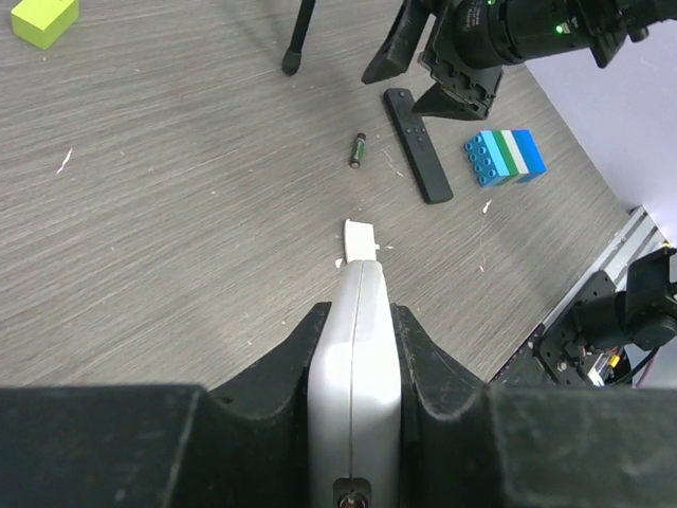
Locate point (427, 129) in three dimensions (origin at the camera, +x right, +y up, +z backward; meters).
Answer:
(0.113, 0.156, -0.567)

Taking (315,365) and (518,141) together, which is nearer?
(315,365)

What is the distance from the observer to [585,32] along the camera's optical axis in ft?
0.903

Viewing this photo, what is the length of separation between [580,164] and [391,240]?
16.25 inches

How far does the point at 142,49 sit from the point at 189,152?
0.367 feet

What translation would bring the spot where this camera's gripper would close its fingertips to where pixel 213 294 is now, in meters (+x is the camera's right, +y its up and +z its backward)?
(-0.108, -0.015, -0.233)

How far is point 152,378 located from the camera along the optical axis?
341 millimetres

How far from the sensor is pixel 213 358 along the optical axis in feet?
1.196

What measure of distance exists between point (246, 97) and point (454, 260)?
280mm

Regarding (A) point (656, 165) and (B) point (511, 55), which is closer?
(B) point (511, 55)

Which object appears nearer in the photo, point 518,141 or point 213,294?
point 213,294

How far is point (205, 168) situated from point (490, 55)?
0.257m

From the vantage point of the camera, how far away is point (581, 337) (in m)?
0.539

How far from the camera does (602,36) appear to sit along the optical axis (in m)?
0.275

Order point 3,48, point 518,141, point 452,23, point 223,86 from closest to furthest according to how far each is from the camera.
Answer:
1. point 452,23
2. point 3,48
3. point 223,86
4. point 518,141

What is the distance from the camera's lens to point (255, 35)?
19.61 inches

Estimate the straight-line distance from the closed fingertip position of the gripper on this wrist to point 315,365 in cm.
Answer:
6.9

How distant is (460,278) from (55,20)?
442 mm

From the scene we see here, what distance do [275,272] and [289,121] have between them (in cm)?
16.7

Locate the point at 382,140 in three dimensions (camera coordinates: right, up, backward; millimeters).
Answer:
(51, 132, -527)

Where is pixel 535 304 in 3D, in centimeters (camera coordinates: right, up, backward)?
(24.1, -6.1, -54.3)

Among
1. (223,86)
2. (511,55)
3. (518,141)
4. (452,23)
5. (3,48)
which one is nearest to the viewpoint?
(511,55)

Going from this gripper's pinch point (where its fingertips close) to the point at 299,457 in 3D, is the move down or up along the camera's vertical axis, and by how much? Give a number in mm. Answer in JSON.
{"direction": "down", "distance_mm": 18}

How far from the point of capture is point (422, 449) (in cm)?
6.5

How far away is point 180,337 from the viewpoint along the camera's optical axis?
35.9 centimetres

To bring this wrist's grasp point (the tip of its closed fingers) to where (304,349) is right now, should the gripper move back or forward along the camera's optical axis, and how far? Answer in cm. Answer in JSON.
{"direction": "back", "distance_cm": 4.9}

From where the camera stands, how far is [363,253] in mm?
455
